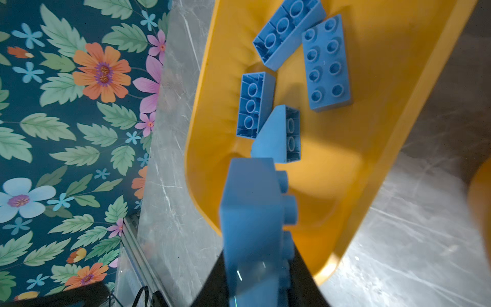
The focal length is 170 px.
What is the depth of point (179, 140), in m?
0.313
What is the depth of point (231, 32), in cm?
16.8
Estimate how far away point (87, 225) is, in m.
0.423
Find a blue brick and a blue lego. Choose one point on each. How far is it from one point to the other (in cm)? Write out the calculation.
Blue brick: pixel (258, 82), depth ≈ 18.0 cm
Blue lego: pixel (324, 51), depth ≈ 13.9 cm
Offset across the image ≈ 5.4 cm
Depth offset = 18.0 − 13.9 = 4.1 cm
Straight-line distance = √(offset across the image² + depth offset²) = √(5.4² + 4.1²) = 6.8 cm
